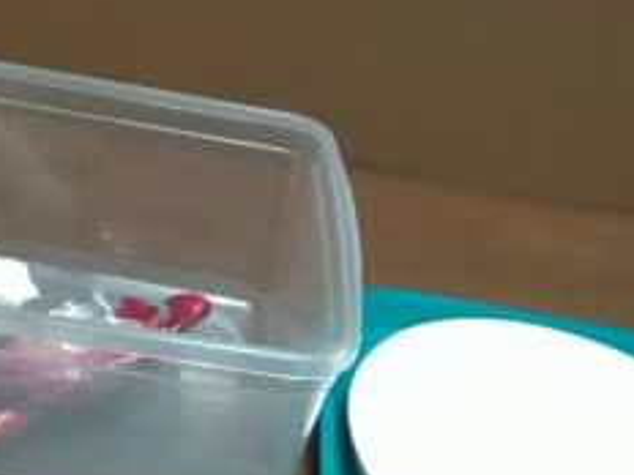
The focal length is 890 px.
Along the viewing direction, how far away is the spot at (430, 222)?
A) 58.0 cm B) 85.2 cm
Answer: A)
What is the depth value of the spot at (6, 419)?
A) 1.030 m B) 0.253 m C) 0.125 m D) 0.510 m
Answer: B)
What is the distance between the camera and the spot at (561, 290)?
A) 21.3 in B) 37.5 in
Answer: A)
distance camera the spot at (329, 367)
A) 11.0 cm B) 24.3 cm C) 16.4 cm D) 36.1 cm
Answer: B)
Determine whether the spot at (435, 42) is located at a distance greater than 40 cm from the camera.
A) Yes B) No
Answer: A)
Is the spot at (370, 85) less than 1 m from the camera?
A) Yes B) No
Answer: A)
